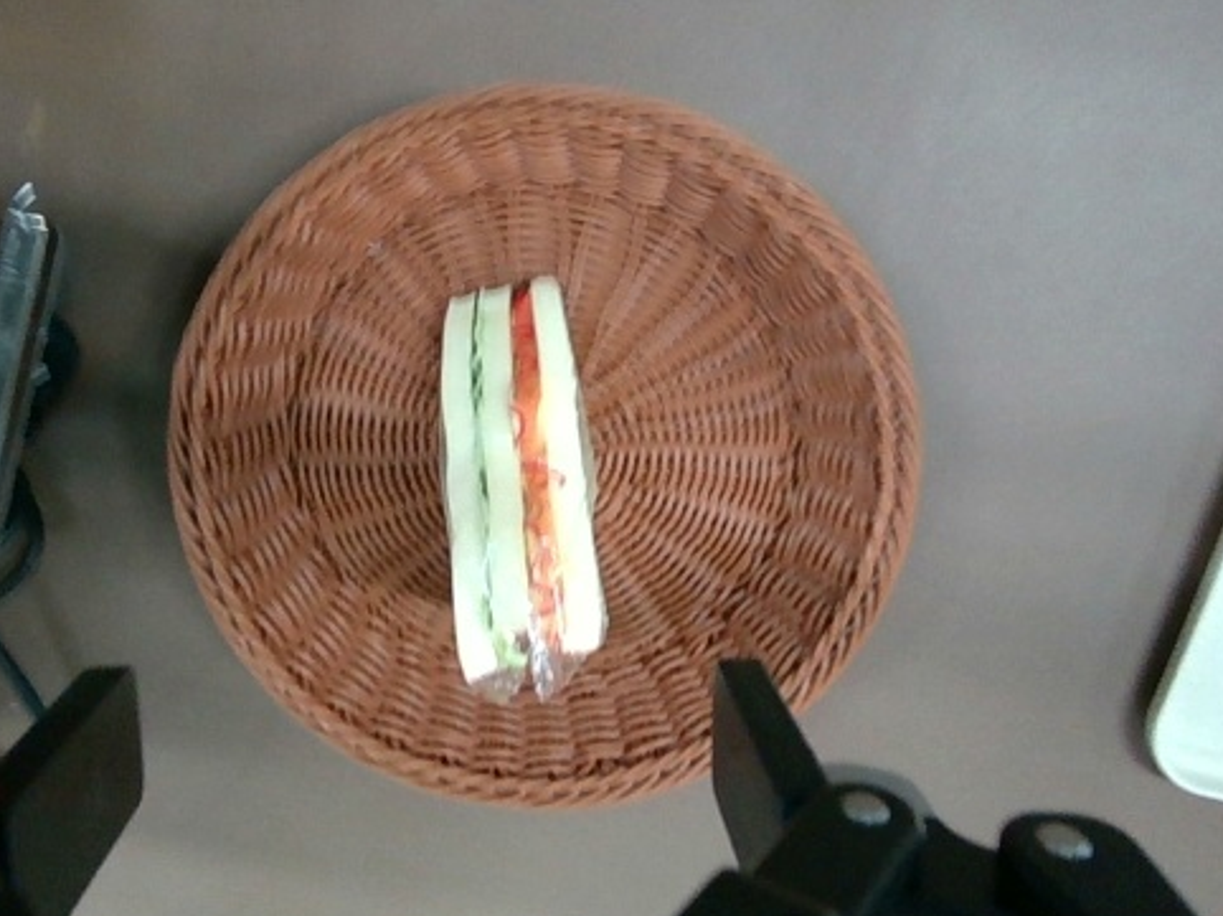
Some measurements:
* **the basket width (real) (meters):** 0.290
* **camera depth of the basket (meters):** 0.418
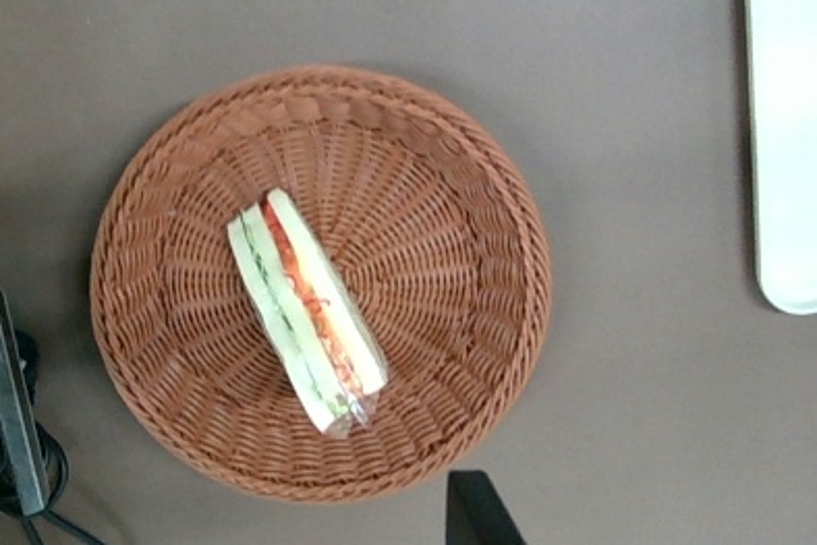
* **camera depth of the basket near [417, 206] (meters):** 0.543
